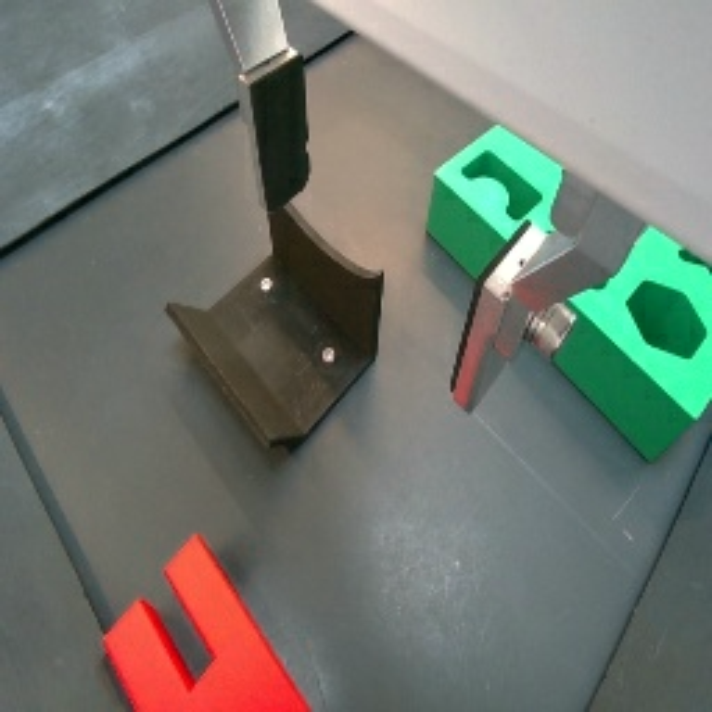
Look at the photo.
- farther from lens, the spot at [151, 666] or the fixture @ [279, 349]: fixture @ [279, 349]
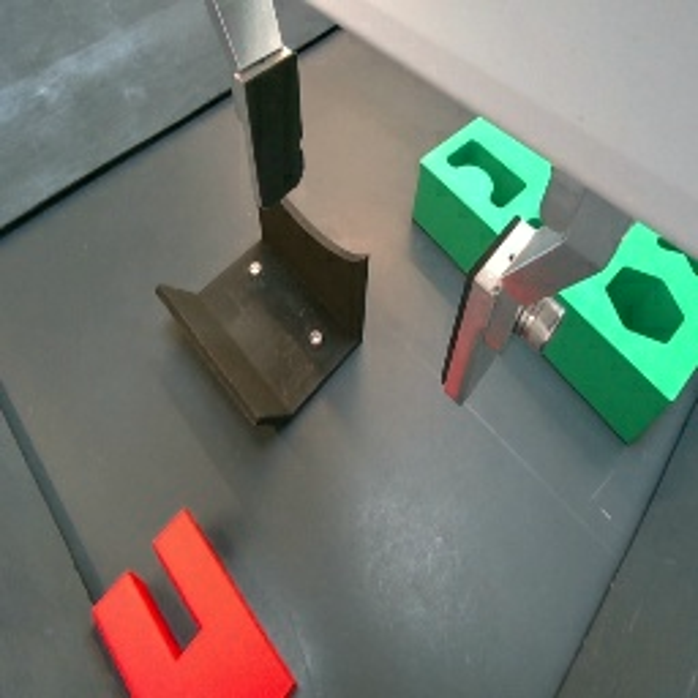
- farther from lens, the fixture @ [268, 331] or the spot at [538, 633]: fixture @ [268, 331]
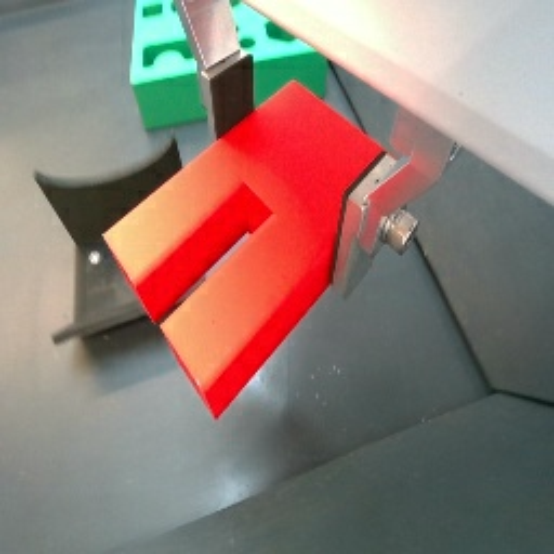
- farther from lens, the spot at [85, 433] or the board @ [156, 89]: board @ [156, 89]
